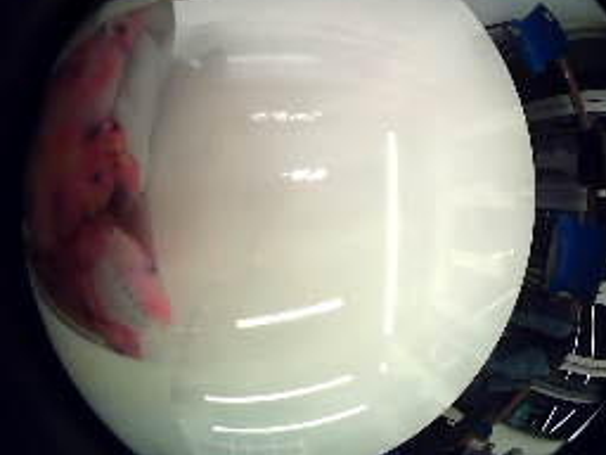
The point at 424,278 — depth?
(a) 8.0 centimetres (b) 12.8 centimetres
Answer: a
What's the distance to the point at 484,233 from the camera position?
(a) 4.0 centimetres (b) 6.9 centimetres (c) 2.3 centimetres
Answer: b
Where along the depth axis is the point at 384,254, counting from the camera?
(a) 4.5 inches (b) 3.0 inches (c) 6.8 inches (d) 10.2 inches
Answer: b
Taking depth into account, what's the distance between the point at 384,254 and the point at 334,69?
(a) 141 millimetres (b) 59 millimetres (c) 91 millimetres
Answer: c
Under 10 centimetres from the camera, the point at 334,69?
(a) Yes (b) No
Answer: a
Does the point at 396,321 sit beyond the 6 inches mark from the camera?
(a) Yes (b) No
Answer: b
